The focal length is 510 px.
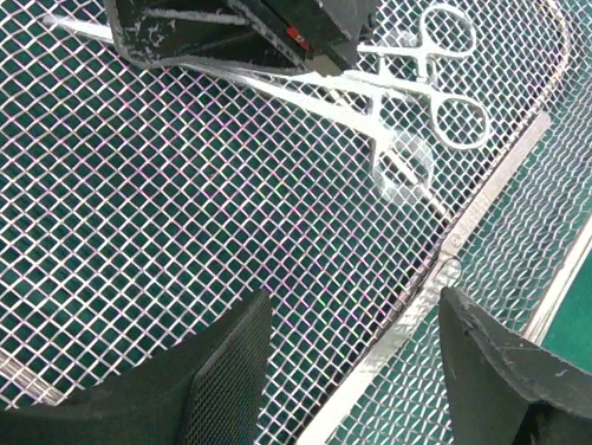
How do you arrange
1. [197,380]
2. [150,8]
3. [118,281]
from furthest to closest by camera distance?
[118,281]
[150,8]
[197,380]

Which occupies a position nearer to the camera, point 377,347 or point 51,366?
point 51,366

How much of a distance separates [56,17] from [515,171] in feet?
0.687

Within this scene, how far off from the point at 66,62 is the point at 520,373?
0.598 ft

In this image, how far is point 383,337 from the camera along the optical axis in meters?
0.210

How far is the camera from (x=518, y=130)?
25.7 cm

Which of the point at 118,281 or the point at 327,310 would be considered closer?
the point at 118,281

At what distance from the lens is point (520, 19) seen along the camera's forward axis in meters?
0.269

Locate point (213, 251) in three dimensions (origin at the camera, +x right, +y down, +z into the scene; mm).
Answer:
(-30, 11, 197)

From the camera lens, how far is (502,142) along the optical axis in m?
0.252

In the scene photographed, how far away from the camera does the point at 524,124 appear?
0.258 meters

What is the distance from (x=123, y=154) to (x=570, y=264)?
16.6cm

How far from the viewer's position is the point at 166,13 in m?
0.158

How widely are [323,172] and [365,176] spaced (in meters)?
0.020

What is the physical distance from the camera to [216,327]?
0.113 metres

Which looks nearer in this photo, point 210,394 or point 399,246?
point 210,394

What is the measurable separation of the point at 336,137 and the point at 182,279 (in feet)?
0.289

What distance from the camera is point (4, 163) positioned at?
7.12 inches

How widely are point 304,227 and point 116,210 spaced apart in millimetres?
71

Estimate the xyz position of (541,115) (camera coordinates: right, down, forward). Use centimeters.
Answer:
(13.2, -5.7, 26.1)

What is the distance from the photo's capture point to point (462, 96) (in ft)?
0.802

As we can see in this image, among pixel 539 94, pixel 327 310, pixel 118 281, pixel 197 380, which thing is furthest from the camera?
pixel 539 94

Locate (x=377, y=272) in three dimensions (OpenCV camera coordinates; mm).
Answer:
(36, 22, 218)
